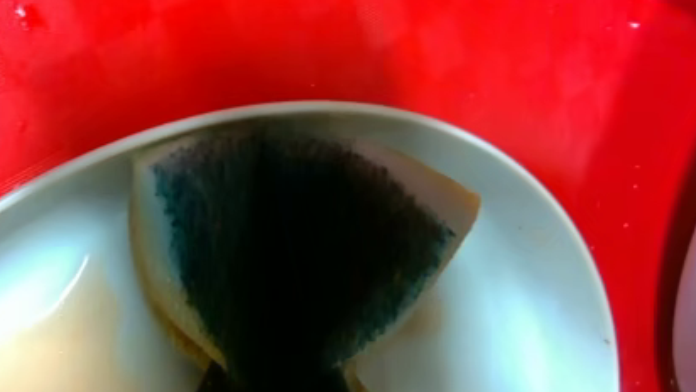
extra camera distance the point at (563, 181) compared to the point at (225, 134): 81 millimetres.
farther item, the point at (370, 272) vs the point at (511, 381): The point at (511, 381).
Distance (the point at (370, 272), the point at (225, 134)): 28 millimetres.
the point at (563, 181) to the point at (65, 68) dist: 129 millimetres.
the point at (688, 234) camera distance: 195 millimetres.
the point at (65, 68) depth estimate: 85 millimetres.
